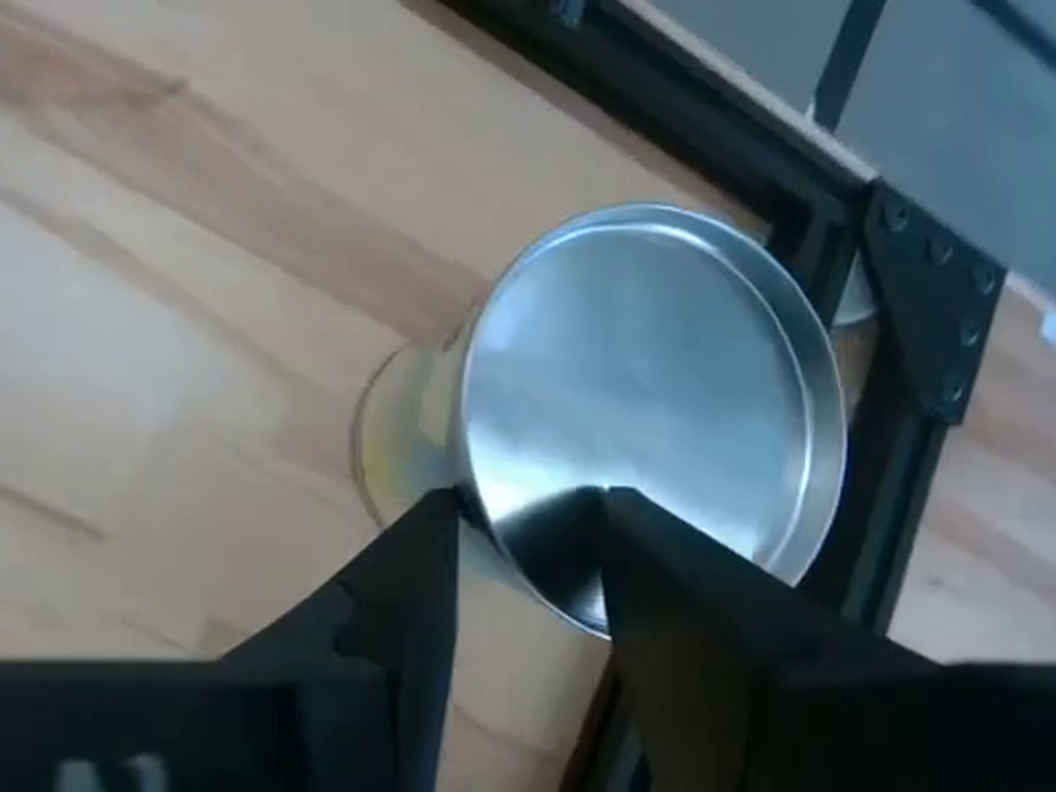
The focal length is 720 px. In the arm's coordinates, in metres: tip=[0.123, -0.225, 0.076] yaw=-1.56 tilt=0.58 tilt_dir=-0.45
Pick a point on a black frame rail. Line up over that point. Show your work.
Black frame rail: at (894, 331)
Where the gripper would land: (529, 524)
Error right in the image ~ 0.158 m
Error up in the image ~ 0.060 m
Image right, in the arm's axes = (cos(yaw), sin(yaw)) = (cos(-1.56), sin(-1.56)) = (0.011, -1.000)
Image up, in the arm's axes = (-sin(yaw), cos(yaw)) = (1.000, 0.011)
Move = error right * image right + error up * image up = 0.158 * (0.011, -1.000) + 0.060 * (1.000, 0.011) = (0.062, -0.157) m
Goal = tip + move = (0.123, -0.225) + (0.062, -0.157) = (0.185, -0.382) m
Distance to move = sqrt(0.062**2 + (-0.157)**2) = 0.169 m
Already lined up (within 0.02 m)? 0.169 >= 0.02, so no
